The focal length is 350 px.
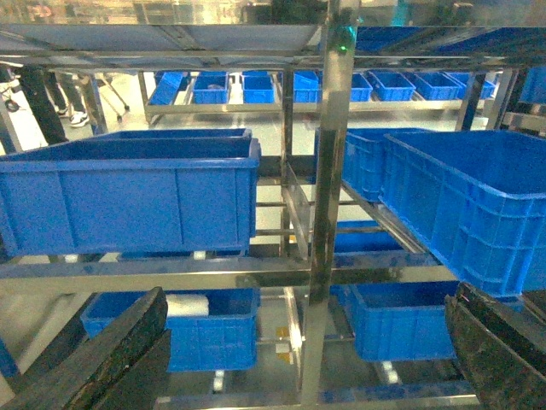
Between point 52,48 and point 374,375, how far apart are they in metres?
1.20

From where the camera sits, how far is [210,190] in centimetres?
58.4

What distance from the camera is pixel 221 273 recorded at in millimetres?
583

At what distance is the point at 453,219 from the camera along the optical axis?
1.803ft

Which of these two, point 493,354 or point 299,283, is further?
point 299,283

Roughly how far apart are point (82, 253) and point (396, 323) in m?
0.71

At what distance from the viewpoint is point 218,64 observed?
2.800 feet

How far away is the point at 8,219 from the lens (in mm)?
585

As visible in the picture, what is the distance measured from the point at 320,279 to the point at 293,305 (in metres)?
0.68

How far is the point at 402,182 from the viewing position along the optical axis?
2.454 ft

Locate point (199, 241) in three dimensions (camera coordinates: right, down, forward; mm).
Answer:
(-147, 50, 621)

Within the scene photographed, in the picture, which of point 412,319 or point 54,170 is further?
point 412,319

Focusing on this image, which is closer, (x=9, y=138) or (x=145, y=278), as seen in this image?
(x=145, y=278)

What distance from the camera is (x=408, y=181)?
71.8 cm

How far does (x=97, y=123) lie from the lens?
1.12 meters

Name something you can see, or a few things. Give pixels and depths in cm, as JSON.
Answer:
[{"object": "shelf", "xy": [328, 171], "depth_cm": 50.1}]

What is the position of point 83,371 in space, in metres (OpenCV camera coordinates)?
(-0.038, 0.031, 0.067)

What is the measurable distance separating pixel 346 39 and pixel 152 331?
433mm
